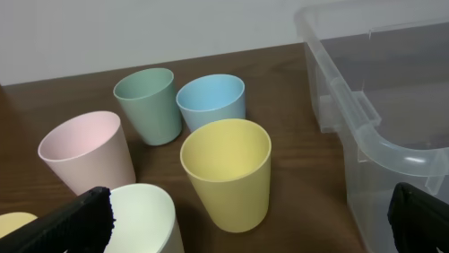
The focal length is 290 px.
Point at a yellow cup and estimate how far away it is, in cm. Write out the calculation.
Position in the image: (226, 150)
Endpoints: (225, 119), (225, 230)
Apparent span = 230 - 119 = 111 px
True span ≈ 10.0 cm
Depth = focal length * true span / apparent span = 290 * 10.0 / 111 = 26.1 cm
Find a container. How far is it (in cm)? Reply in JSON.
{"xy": [418, 55], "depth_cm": 39.4}
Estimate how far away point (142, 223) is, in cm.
22.8
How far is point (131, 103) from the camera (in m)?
0.339
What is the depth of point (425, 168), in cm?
14.8
